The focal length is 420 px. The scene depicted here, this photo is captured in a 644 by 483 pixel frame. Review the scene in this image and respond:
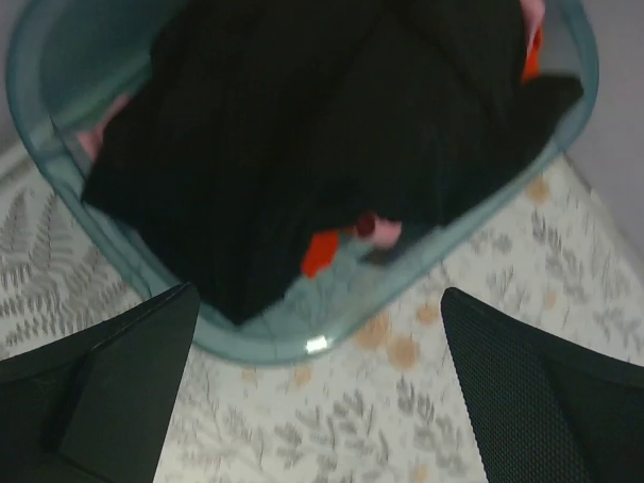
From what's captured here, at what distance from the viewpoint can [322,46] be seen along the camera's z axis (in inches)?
7.39

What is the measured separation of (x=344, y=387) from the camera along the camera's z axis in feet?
1.092

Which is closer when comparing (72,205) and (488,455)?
(488,455)

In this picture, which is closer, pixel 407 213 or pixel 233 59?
pixel 233 59

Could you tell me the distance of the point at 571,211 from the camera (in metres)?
0.406

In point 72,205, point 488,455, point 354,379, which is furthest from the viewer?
point 354,379

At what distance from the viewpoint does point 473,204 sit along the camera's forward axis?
0.271 metres

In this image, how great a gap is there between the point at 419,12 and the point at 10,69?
202 millimetres

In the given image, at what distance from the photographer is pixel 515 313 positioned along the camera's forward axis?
15.04 inches

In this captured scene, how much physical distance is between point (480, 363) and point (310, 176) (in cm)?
10.6

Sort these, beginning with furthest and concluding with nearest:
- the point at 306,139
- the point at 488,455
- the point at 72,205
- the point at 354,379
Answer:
the point at 354,379 > the point at 72,205 > the point at 306,139 > the point at 488,455

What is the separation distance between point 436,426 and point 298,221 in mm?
256

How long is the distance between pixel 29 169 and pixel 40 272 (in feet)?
0.230

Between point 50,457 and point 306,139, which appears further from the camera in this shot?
point 306,139

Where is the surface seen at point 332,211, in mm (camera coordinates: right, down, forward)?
(5, -15, 204)

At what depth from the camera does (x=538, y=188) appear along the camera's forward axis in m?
0.396

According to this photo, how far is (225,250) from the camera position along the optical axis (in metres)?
0.205

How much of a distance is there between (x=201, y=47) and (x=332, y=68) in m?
0.063

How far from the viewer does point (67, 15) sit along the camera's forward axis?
21.8 centimetres

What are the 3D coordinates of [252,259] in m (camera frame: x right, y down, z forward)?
(-0.034, 0.009, 0.203)

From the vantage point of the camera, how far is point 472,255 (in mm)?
372

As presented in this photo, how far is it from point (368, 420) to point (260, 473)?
3.66 inches

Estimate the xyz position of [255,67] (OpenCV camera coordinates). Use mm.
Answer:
(-30, -78, 187)
